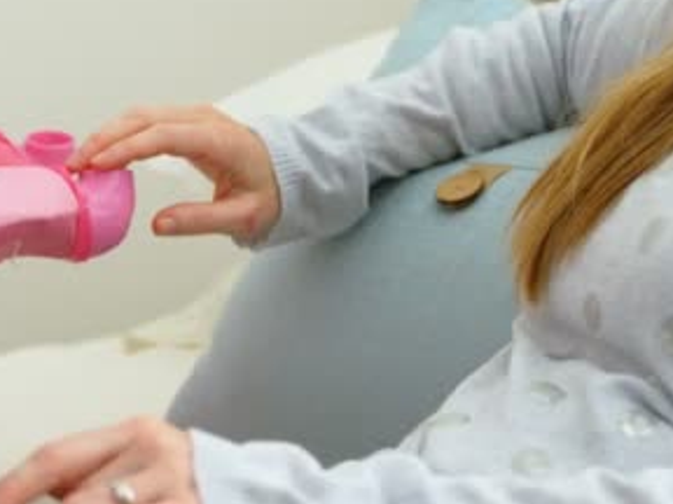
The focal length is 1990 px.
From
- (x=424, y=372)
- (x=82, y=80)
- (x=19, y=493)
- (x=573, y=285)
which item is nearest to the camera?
(x=19, y=493)

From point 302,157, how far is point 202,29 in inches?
36.0

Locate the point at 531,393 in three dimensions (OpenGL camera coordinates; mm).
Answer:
(90, -65, -913)

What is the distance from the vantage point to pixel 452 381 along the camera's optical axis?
3.59 feet

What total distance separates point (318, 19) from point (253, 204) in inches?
38.6

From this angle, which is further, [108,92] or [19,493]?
[108,92]

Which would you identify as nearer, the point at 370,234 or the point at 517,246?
the point at 517,246

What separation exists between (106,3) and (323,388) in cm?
94

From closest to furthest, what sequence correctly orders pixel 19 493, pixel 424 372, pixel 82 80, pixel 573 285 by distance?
pixel 19 493 → pixel 573 285 → pixel 424 372 → pixel 82 80

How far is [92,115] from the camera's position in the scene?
2006 millimetres

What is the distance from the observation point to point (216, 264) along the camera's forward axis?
2088mm

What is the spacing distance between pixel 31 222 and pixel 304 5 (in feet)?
3.41

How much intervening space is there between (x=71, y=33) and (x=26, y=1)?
0.06 m

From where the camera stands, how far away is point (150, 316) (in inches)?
81.4

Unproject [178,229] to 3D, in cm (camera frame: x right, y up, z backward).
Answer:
(-9, 1, -112)

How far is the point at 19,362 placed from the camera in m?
1.55

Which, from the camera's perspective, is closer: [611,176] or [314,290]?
[611,176]

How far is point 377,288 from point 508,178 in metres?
0.10

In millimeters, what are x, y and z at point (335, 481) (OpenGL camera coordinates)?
(0, -79, -683)

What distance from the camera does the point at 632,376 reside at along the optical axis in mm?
880

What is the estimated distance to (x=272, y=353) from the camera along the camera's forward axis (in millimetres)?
1179

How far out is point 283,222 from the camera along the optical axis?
116cm

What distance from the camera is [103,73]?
2.01m
